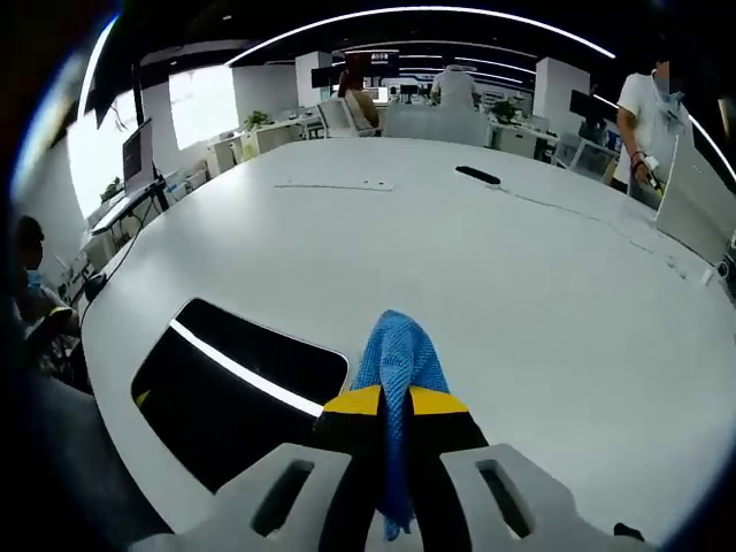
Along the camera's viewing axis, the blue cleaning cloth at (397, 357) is 0.120 m out.
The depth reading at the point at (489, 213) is 0.367 m.
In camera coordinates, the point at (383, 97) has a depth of 2.283 m.
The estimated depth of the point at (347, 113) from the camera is 1.707 m.
